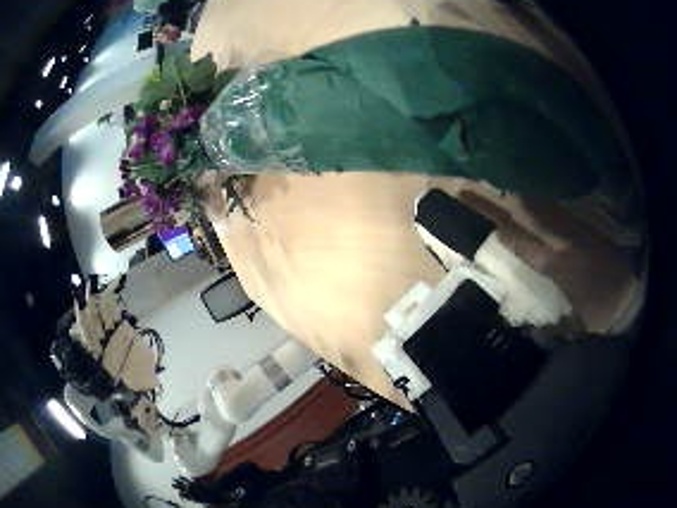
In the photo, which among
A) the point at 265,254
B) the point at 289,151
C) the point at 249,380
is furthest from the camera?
the point at 249,380

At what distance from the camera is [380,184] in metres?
0.099

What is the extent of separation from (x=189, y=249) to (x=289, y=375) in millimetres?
2125

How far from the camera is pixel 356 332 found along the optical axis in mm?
198

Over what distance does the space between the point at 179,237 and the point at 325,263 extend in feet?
7.383

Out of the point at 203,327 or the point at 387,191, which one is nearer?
the point at 387,191

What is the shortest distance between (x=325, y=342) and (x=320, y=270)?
16.6cm

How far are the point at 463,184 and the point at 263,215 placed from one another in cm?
22.4

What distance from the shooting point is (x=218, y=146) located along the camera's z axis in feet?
0.196

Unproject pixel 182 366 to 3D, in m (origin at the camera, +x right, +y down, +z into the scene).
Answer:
(-1.688, 1.277, 1.341)

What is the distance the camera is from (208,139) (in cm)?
5.9

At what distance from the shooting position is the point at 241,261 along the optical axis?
0.471 metres

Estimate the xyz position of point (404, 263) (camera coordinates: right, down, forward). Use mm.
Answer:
(42, 6, 114)

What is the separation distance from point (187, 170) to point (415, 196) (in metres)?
0.153

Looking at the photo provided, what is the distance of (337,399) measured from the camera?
1.400m

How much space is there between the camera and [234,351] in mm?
1681

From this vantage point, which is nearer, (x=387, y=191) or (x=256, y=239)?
(x=387, y=191)

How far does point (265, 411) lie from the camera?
1.288 m

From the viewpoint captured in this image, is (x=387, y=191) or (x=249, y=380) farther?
(x=249, y=380)

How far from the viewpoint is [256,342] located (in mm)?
1835

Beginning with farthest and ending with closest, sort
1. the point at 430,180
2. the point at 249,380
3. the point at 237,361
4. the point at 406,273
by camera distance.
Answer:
the point at 237,361, the point at 249,380, the point at 406,273, the point at 430,180

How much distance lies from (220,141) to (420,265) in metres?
0.122

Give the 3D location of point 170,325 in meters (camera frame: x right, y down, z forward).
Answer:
(-2.050, 0.919, 1.569)
